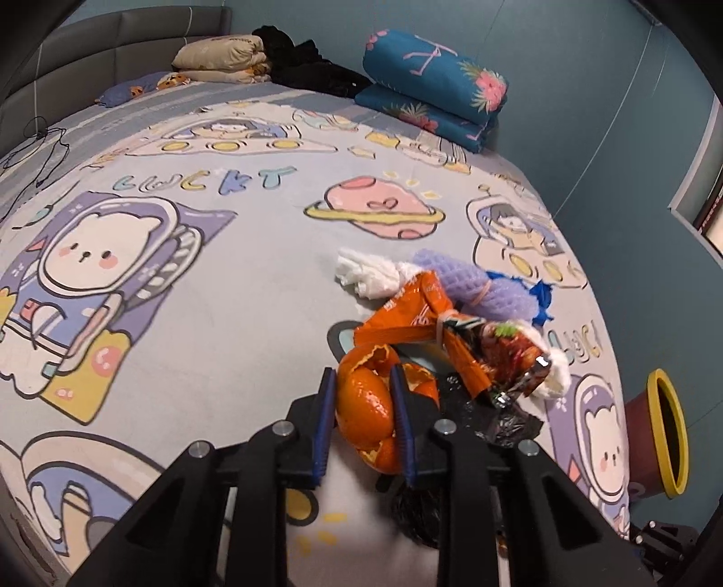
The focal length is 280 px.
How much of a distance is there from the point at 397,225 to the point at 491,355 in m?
0.217

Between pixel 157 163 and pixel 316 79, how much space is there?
126.8 cm

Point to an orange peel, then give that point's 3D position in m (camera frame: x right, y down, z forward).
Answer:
(366,407), at (0.002, 0.039, 0.104)

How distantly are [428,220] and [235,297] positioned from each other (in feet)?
0.891

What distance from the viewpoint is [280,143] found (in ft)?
1.340

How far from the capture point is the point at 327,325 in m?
0.198

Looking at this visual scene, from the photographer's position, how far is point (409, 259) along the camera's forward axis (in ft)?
0.934

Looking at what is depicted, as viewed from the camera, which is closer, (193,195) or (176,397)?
(176,397)

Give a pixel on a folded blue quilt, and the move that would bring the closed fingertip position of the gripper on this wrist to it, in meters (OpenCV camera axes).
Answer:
(434, 81), offset (0.284, -0.909, 0.657)

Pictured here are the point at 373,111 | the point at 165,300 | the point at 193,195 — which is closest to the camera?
the point at 165,300

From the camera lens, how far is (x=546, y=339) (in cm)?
26.2

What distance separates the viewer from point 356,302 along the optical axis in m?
0.221

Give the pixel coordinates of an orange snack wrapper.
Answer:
(407, 312)

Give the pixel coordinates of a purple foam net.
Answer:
(470, 285)

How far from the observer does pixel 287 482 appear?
63mm

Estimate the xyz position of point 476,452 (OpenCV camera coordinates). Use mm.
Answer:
(32, 40, 65)

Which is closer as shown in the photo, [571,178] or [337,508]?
[337,508]

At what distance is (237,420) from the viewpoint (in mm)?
132

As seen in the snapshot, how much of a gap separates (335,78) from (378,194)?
130.1 cm

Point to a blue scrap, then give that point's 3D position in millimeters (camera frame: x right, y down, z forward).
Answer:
(542,298), at (205, -9, 266)

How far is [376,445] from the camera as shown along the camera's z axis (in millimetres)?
99

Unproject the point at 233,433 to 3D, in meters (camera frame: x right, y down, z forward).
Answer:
(-0.068, 0.068, 0.126)
